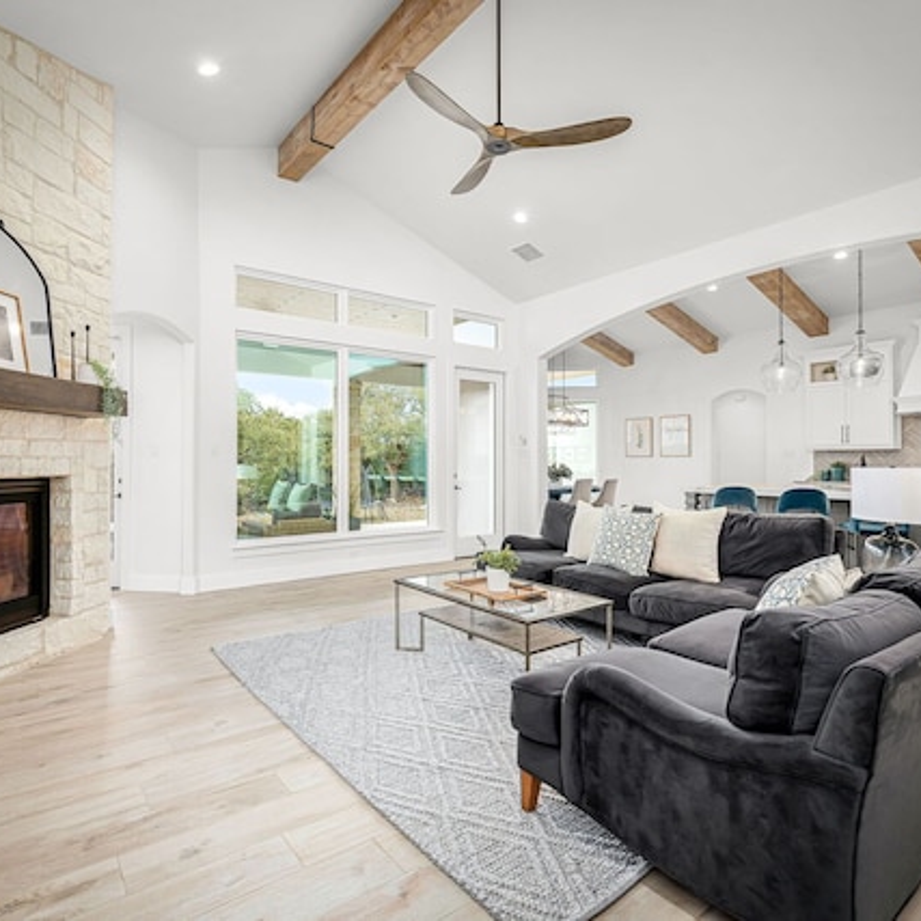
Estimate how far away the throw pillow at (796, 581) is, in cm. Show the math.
Opposite edges: (759, 598), (847, 574)
Physical size ≈ 33.0 cm
Size in the image = sqrt((847 - 759)^2 + (598 - 574)^2) = 91 px
Focal length ≈ 630 px
Depth = focal length * physical size / size in the image = 630 * 33.0 / 91 = 228.5 cm
